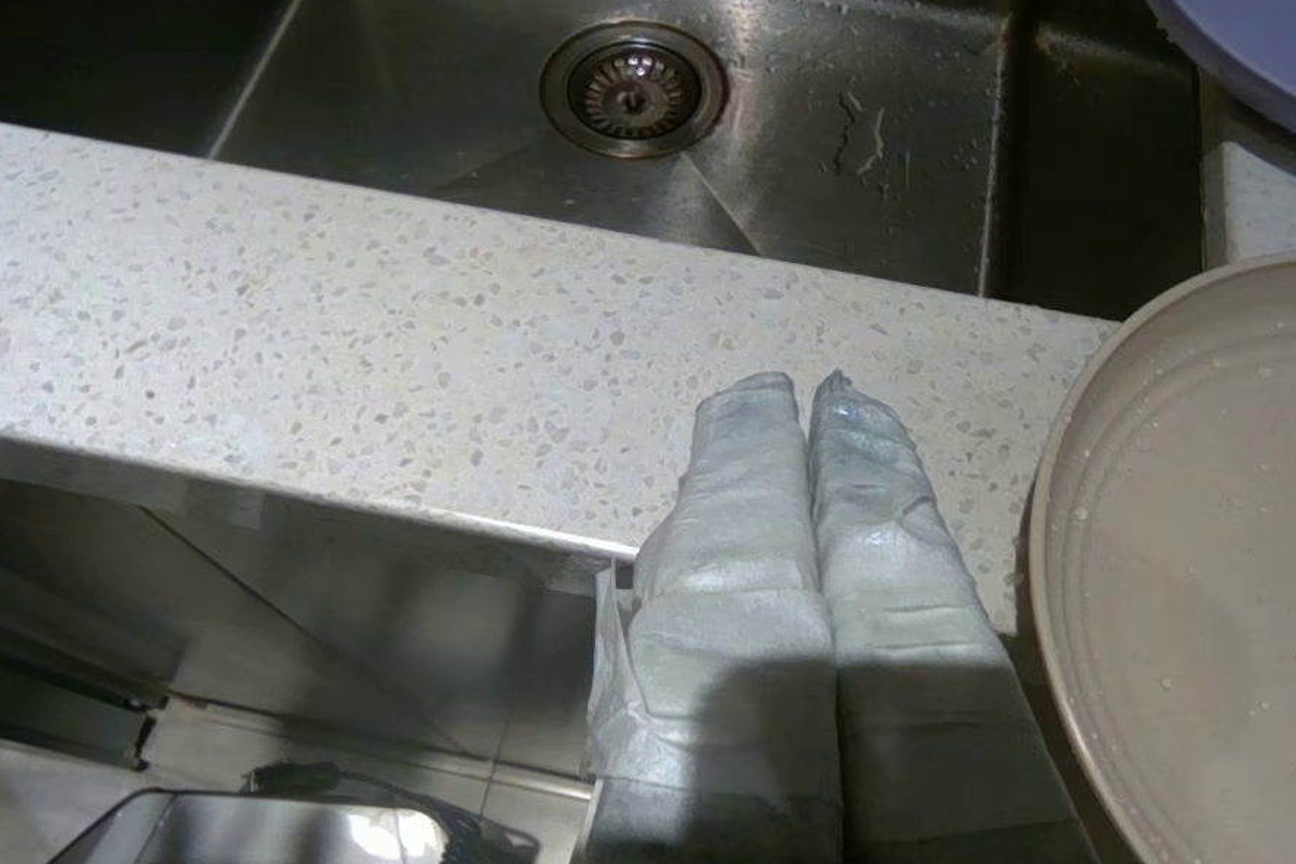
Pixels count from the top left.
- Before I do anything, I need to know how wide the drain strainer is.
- Looks like 0.114 m.
